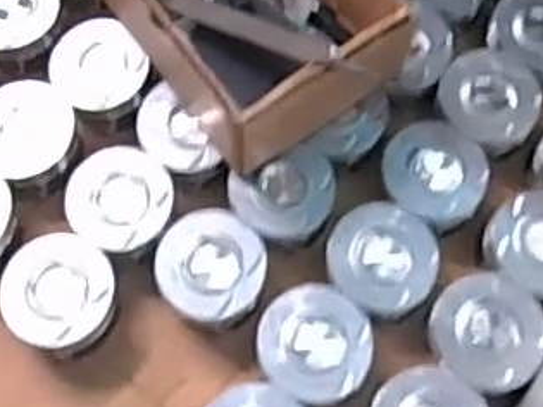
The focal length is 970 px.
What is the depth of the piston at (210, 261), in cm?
69.6
